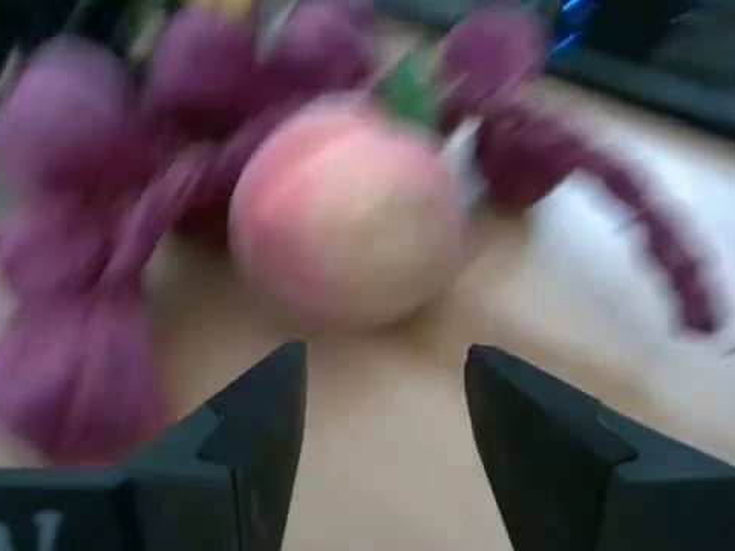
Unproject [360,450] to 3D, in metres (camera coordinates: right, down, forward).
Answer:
(-0.002, 0.056, 0.158)

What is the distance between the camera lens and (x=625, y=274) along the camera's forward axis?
0.233m

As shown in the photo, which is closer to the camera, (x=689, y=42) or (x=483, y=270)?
(x=483, y=270)

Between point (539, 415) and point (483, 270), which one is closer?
point (539, 415)

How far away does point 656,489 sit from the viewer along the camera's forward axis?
0.054 metres

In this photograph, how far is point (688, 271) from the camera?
198mm

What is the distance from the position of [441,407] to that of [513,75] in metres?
0.154

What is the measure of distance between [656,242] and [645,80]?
22.0 centimetres

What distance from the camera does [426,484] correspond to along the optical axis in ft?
0.501

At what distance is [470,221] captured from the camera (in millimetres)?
253

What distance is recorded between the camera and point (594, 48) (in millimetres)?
375

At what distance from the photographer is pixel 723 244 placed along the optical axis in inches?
10.16

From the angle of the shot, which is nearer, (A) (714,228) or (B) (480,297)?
(B) (480,297)

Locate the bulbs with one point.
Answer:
(89,230)

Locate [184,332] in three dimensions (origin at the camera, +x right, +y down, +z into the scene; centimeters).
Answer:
(-6.7, 2.1, 18.1)

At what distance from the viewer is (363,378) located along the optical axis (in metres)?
0.178

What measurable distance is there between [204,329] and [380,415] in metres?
0.072

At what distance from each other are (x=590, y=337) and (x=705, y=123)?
238 mm
